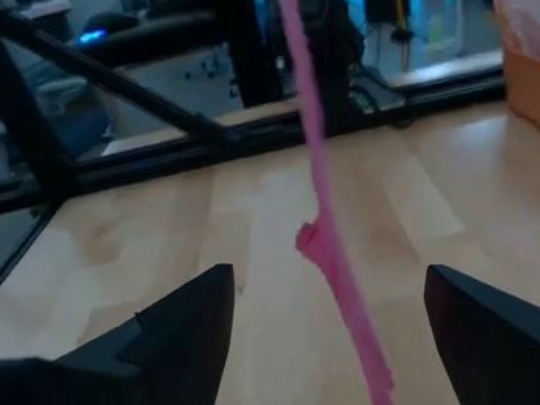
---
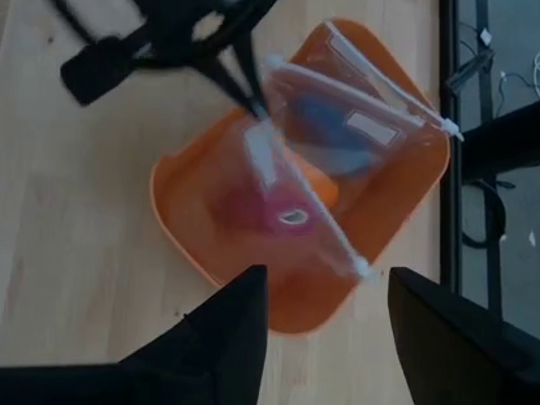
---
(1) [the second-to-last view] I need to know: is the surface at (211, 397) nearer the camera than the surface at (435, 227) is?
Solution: yep
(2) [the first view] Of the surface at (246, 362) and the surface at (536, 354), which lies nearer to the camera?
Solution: the surface at (536, 354)
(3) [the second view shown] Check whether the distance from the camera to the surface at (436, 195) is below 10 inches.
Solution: nope
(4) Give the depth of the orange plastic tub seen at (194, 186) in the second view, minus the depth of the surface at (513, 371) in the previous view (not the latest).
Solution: 14.2 inches
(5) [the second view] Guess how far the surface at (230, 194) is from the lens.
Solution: about 16.5 inches
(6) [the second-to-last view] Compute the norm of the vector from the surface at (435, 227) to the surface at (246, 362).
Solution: about 7.0 inches
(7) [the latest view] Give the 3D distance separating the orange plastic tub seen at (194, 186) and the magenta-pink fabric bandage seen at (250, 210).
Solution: about 2.5 inches
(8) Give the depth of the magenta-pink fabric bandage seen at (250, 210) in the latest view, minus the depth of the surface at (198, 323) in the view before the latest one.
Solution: 13.2 inches
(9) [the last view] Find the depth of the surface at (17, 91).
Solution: about 15.7 inches
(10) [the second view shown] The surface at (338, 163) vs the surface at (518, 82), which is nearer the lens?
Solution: the surface at (338, 163)
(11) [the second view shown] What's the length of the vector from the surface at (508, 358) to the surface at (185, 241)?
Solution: about 15.1 inches
